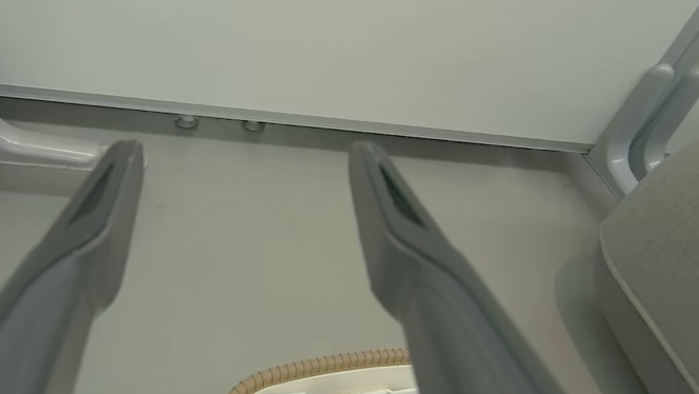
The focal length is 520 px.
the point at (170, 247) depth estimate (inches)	25.0
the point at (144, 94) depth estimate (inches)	26.7
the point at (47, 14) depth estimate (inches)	22.1
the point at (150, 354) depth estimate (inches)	21.2
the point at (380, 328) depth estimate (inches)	25.7
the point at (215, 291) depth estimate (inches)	24.1
